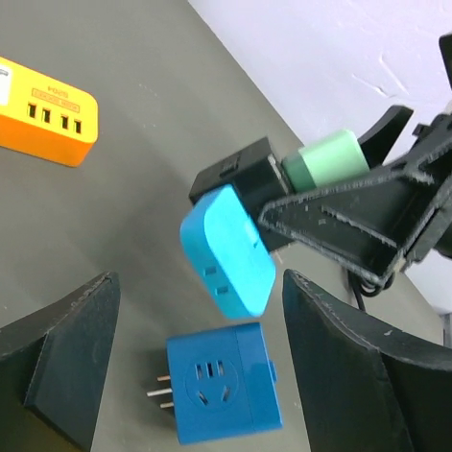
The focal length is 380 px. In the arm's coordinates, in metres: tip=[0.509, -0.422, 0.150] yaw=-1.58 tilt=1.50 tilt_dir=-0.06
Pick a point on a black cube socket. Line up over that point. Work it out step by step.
Black cube socket: at (252, 170)
Going straight down, the gripper lands at: (82, 354)
Gap right in the image ≈ 0.042 m
Gap up in the image ≈ 0.088 m
Image right, in the arm's axes = (cos(yaw), sin(yaw)) = (cos(-1.58), sin(-1.58)) = (-0.009, -1.000)
Image up, in the arm's axes = (-sin(yaw), cos(yaw)) = (1.000, -0.009)
Move = gap right × image right + gap up × image up = 0.042 × (-0.009, -1.000) + 0.088 × (1.000, -0.009) = (0.088, -0.043) m
Goal = tip + move = (0.509, -0.422) + (0.088, -0.043) = (0.597, -0.465) m
Length of the move = √(0.088² + (-0.043)²) = 0.098 m
Lined up already (within 0.02 m)? 0.098 ≥ 0.02, so no
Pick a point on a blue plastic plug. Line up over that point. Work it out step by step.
Blue plastic plug: at (225, 249)
Going straight down, the gripper lands at: (82, 354)
Gap right in the image ≈ 0.028 m
Gap up in the image ≈ 0.033 m
Image right, in the arm's axes = (cos(yaw), sin(yaw)) = (cos(-1.58), sin(-1.58)) = (-0.009, -1.000)
Image up, in the arm's axes = (-sin(yaw), cos(yaw)) = (1.000, -0.009)
Move = gap right × image right + gap up × image up = 0.028 × (-0.009, -1.000) + 0.033 × (1.000, -0.009) = (0.033, -0.028) m
Goal = tip + move = (0.509, -0.422) + (0.033, -0.028) = (0.542, -0.450) m
Length of the move = √(0.033² + (-0.028)²) = 0.043 m
Lined up already (within 0.02 m)? 0.043 ≥ 0.02, so no
